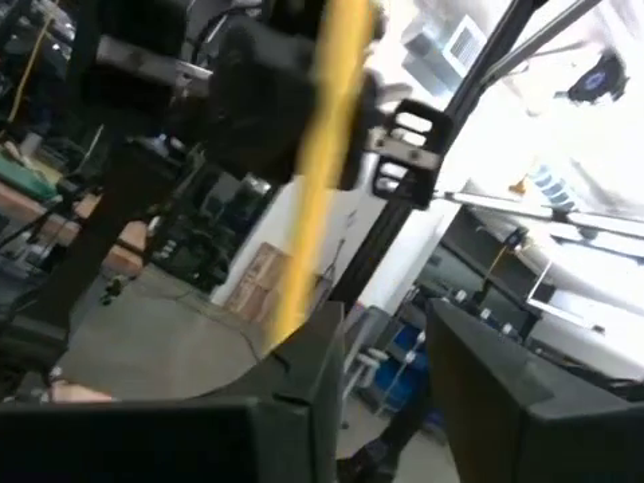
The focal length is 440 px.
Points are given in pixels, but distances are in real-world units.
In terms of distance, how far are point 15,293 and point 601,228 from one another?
11.591ft

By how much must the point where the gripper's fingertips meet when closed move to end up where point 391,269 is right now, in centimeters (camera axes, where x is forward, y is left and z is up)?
(509.1, -82.3, -31.2)

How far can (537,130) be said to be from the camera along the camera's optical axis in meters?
3.541

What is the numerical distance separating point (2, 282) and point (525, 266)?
535.0 cm

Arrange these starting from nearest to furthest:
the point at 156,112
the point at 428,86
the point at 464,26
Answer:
1. the point at 156,112
2. the point at 464,26
3. the point at 428,86

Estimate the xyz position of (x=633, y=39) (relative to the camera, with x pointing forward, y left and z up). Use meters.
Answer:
(1.743, -1.320, 0.855)

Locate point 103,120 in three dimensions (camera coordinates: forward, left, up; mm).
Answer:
(207, 100, 56)

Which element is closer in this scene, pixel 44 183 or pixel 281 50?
pixel 281 50

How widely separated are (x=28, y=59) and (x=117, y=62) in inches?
179.66

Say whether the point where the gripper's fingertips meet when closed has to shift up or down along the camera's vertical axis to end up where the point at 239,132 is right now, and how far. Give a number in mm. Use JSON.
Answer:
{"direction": "up", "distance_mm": 69}

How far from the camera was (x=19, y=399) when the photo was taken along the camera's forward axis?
60.9 centimetres

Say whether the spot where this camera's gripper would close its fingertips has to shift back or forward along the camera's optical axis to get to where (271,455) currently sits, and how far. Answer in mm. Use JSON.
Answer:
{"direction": "back", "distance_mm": 69}

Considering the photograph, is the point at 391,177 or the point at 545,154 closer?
the point at 391,177

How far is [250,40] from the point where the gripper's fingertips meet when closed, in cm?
14.2

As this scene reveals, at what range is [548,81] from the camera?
10.410 ft

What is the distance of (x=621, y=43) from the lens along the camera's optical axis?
178.9 centimetres

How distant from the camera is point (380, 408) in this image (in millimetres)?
4697

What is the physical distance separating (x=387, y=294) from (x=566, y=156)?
2488mm

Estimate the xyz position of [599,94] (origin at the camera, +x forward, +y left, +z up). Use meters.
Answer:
(2.523, -1.686, 0.894)

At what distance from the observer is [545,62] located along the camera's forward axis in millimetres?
3030

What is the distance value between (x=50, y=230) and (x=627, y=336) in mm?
5366

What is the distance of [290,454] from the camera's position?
47 millimetres

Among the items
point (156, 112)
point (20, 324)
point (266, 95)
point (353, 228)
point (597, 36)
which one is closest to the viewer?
point (266, 95)

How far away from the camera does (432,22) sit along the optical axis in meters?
2.936

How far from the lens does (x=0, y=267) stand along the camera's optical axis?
8.377 ft

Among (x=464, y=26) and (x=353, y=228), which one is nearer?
(x=464, y=26)

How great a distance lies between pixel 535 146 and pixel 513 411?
403.5cm
